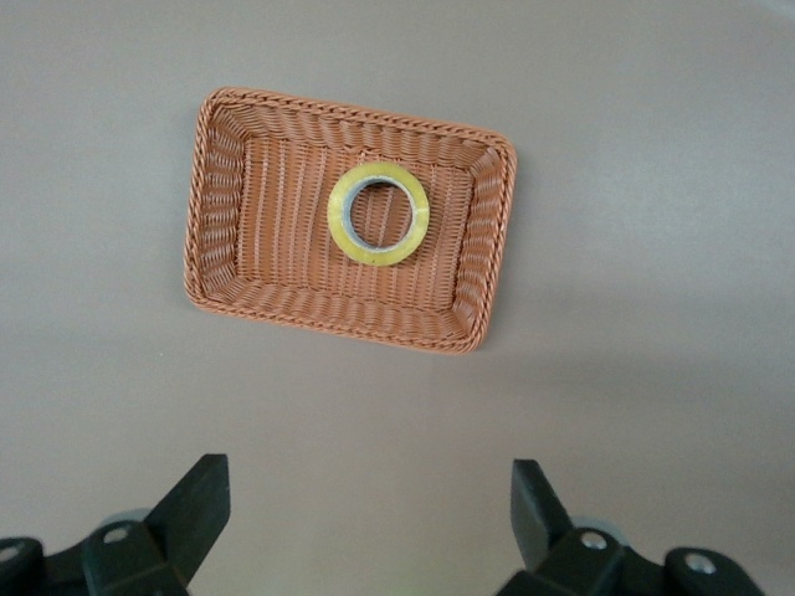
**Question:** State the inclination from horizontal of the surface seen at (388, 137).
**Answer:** approximately 65°

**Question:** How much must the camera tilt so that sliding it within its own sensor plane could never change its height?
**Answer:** approximately 8°

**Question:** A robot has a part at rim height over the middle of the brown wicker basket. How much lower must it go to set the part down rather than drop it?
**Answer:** approximately 0.061m

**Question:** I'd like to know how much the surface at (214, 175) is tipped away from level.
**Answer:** approximately 67°

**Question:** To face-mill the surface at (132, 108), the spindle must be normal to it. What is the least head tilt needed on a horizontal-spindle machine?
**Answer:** approximately 90°

